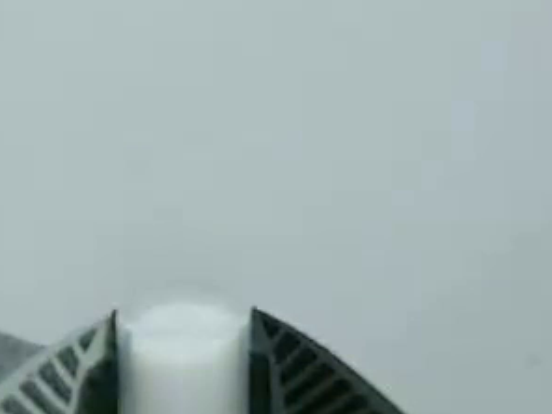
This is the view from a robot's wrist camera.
**Question:** the spot at pixel (206, 357) vs the spot at pixel (19, 312), which is further away
**Answer:** In this photo, of the spot at pixel (206, 357) and the spot at pixel (19, 312), the more distant one is the spot at pixel (19, 312).

**Question:** How far is the spot at pixel (131, 86) from where the picture was taken?
**Answer:** The spot at pixel (131, 86) has a depth from the camera of 537 millimeters.

**Question:** how far away is the spot at pixel (88, 105) from the camera in this shot
**Answer:** As far as I can tell, the spot at pixel (88, 105) is 547 millimeters from the camera.

**Question:** What's the z-distance of the spot at pixel (213, 191) from the camera?
**Answer:** The distance between the lens and the spot at pixel (213, 191) is 569 millimeters.

**Question:** Camera distance of the spot at pixel (538, 137)?
**Answer:** The camera is separated from the spot at pixel (538, 137) by 528 millimeters.

**Question:** Camera distance of the spot at pixel (454, 53)?
**Answer:** As far as I can tell, the spot at pixel (454, 53) is 510 millimeters from the camera.

**Question:** What's the as-the-crow-flies distance from the spot at pixel (454, 53) to the spot at pixel (19, 312)?
**Answer:** Going straight from the spot at pixel (454, 53) to the spot at pixel (19, 312) covers 361 millimeters.

